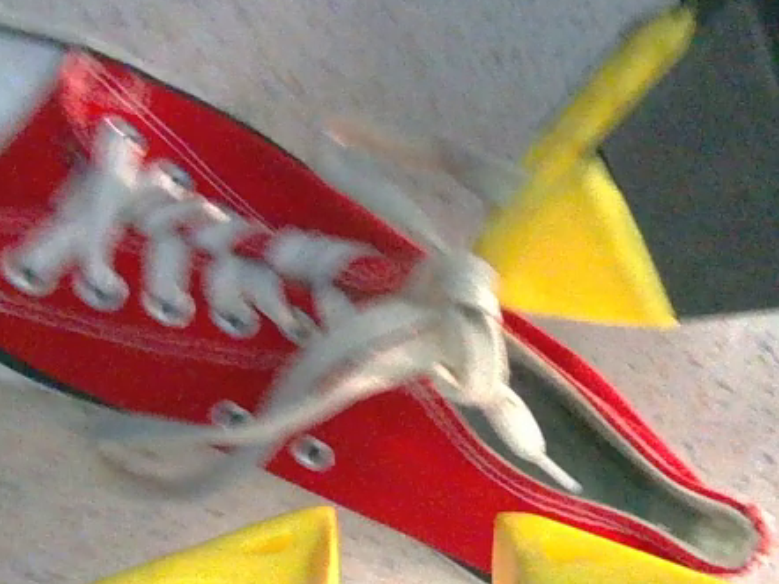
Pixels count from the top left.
With x growing to the right, is centre_x minus the red canvas shoe's x less than zero?
Answer: No
To switch this shot from landscape to portrait, suppose you rotate it a quarter turn to the left, counterclockwise. Would the red canvas shoe then sit below or above the eyelet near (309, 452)?
Answer: Below
If pixels are streamed from the bottom row upward, does the red canvas shoe arrive before the eyelet?
Answer: No
A curtain is lowered over the photo from its top edge. Which of the eyelet or the red canvas shoe gets covered first?
Answer: The red canvas shoe
